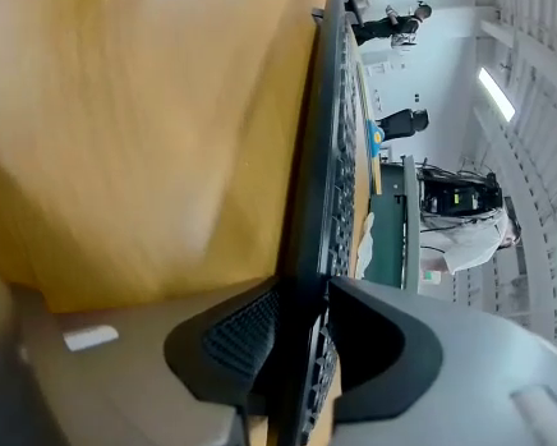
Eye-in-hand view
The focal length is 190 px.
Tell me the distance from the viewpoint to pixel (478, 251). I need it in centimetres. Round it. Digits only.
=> 66
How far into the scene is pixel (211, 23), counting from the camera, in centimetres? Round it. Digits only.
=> 6
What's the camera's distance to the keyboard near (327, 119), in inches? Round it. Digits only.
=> 4
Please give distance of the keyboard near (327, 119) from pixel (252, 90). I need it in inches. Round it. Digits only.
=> 2
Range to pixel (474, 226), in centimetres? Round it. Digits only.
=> 65
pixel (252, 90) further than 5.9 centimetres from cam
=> yes
